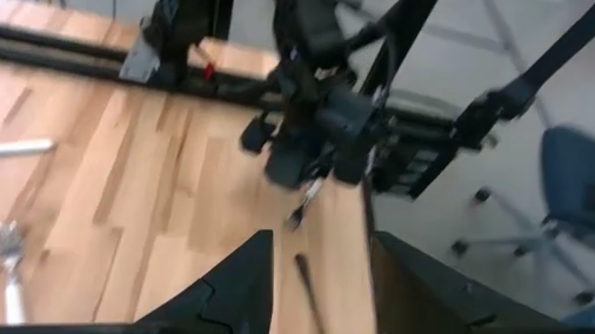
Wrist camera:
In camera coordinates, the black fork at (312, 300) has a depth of 52 cm.
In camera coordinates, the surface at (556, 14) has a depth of 394 cm.
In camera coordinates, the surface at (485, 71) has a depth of 291 cm.
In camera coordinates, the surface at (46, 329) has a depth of 3 cm.
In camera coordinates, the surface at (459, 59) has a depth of 291 cm.
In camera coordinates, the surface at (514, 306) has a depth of 6 cm.
